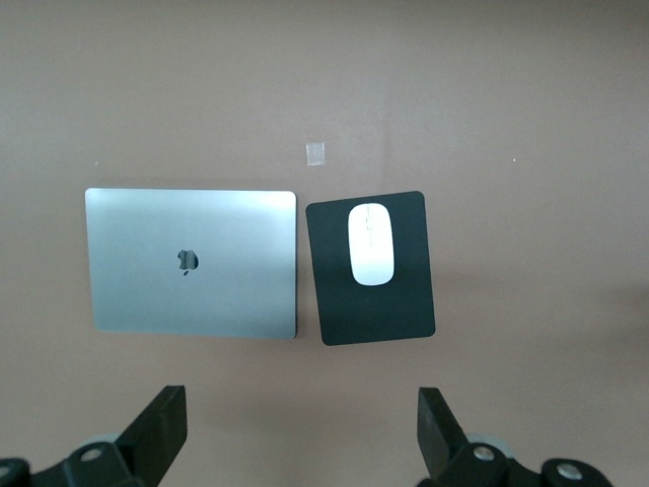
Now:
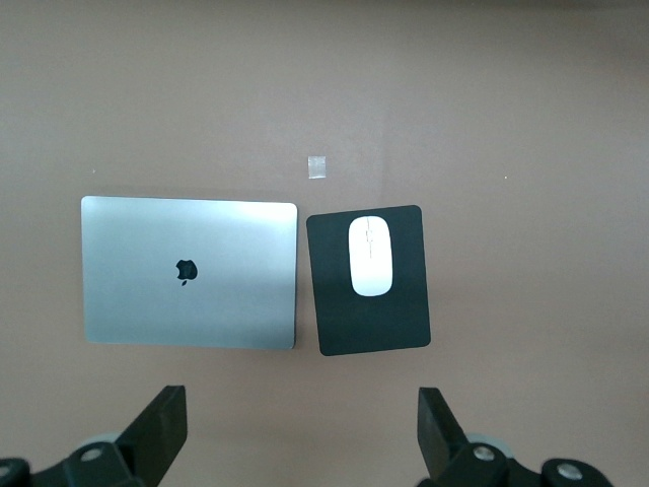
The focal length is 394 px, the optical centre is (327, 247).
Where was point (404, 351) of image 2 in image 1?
[407, 341]
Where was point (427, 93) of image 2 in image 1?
[428, 74]
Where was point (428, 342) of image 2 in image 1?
[432, 332]
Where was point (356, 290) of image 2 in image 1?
[357, 279]
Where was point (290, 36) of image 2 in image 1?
[285, 19]
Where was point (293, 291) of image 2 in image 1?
[293, 280]
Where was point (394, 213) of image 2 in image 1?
[396, 200]
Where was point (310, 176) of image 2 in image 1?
[309, 163]
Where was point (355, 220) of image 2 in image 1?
[355, 208]
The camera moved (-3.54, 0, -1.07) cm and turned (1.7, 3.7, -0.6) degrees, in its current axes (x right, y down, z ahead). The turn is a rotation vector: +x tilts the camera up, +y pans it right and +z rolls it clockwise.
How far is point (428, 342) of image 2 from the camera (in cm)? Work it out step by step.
Same point in image 1: (432, 332)
Lens distortion: small
Without the rotation = (432, 332) rotated by (-1.7, -3.7, 0.6) degrees = (405, 344)
Shift in x = 405 − 428 = -23 px
Pixels from centre = 405 − 327 = 78 px
Depth = (focal length × move right − pixels from centre × move ahead) ÷ shift = (394 × (-3.54) − 78 × (-1.07)) ÷ (-23) = (-1394.76 − (-83.46)) ÷ (-23) = -1311.3 ÷ (-23) = 57.0 cm
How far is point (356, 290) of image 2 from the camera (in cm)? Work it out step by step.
Same point in image 1: (357, 279)
Lens distortion: small
Without the rotation = (357, 279) rotated by (-1.7, -3.7, 0.6) degrees = (331, 291)
Shift in x = 331 − 356 = -25 px
Pixels from centre = 331 − 327 = 4 px
Depth = (focal length × move right − pixels from centre × move ahead) ÷ shift = (394 × (-3.54) − 4 × (-1.07)) ÷ (-25) = (-1394.76 − (-4.28)) ÷ (-25) = -1390.48 ÷ (-25) = 55.6 cm
